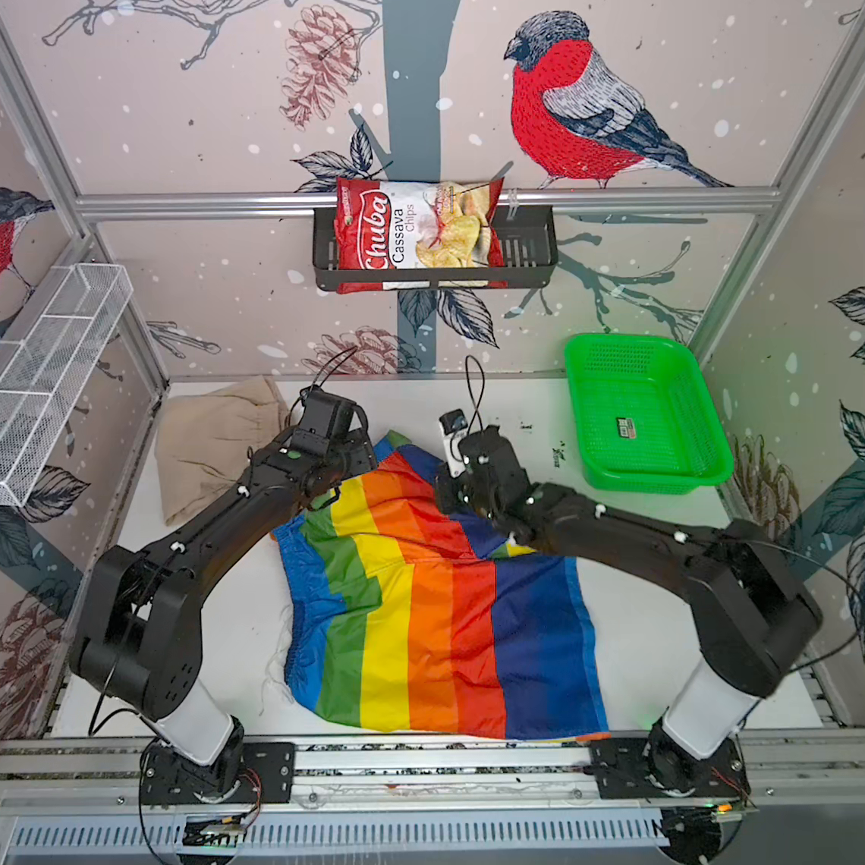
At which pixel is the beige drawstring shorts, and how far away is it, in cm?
(219, 425), 111.3 cm
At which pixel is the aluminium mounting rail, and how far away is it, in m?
(518, 773), 0.756 m
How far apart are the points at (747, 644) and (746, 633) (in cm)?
0.8
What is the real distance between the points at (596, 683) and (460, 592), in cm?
23.5
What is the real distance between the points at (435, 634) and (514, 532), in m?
0.292
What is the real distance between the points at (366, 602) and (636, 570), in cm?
45.7
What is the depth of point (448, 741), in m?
0.776
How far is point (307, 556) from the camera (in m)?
0.921
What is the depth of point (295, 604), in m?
0.869
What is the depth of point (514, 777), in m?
0.749
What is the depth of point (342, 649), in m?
0.831
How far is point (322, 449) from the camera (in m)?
0.689
